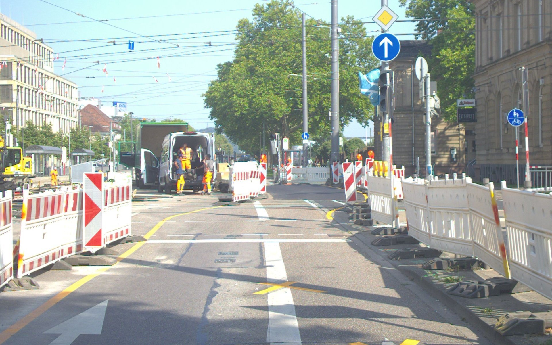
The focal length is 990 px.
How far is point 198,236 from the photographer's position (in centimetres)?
1808

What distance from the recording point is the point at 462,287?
32.3 feet

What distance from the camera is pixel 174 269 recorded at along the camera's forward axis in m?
13.5

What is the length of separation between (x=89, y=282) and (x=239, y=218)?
11.3 meters

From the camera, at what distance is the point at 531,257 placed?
30.6 ft

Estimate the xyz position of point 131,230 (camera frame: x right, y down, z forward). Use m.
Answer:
(-2.43, 1.04, 16.82)

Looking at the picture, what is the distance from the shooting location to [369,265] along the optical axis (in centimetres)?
1339

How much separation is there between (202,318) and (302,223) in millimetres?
12194

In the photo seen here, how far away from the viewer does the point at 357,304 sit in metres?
9.99

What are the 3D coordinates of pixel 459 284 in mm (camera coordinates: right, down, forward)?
(2019, 1242, 10707)

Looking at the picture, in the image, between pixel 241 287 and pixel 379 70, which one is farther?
pixel 379 70

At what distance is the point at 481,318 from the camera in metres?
8.66

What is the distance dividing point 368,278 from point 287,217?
36.7 feet

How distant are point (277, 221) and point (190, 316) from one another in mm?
12571

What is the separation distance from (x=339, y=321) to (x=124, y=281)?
3663 mm

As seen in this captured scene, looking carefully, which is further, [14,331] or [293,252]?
[293,252]

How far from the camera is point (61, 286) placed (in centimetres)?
1124

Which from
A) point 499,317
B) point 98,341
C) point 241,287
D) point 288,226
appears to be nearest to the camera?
point 98,341

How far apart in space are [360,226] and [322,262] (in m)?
6.31

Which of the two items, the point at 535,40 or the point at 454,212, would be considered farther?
the point at 535,40

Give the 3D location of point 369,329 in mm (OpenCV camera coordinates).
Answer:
(831, 1389, 8557)

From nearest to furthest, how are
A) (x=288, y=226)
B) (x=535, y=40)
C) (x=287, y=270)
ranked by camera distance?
(x=287, y=270)
(x=288, y=226)
(x=535, y=40)

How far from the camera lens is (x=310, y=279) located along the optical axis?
12.0 meters
